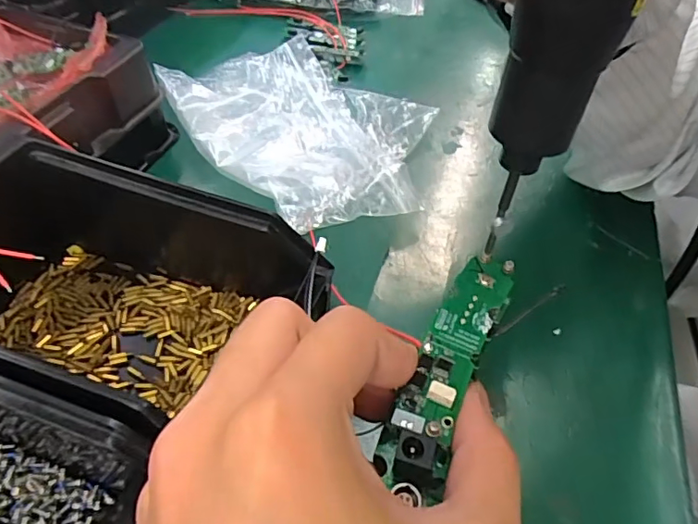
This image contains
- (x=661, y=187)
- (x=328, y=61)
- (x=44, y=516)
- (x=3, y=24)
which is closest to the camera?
(x=44, y=516)

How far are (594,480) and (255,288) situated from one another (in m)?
0.191

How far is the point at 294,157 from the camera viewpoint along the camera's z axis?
370 millimetres

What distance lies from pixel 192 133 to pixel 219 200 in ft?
0.477

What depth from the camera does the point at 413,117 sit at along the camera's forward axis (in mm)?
407

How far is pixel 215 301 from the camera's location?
0.294m

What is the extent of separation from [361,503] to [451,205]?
0.270 meters

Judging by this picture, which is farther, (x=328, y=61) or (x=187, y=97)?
(x=328, y=61)

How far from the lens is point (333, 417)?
0.120m

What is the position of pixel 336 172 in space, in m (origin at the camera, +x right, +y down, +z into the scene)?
(-0.008, -0.061, 0.359)

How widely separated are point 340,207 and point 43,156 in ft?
0.516

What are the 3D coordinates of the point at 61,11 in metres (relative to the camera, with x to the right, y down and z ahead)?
(-0.223, -0.195, 0.412)

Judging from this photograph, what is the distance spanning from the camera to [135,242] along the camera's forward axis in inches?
12.85

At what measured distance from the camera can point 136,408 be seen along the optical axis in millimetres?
181

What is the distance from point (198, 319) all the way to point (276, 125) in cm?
17.7

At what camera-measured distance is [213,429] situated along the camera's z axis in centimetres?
12.1

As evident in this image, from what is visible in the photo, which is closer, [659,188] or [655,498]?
[655,498]

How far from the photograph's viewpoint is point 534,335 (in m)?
0.296

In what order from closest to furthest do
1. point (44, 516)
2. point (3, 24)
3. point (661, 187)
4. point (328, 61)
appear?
1. point (44, 516)
2. point (661, 187)
3. point (3, 24)
4. point (328, 61)

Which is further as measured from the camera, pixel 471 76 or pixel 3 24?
pixel 471 76

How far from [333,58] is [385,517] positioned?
17.18 inches

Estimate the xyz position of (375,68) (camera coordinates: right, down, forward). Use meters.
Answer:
(0.025, -0.181, 0.483)

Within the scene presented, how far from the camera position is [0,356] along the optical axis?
7.54 inches
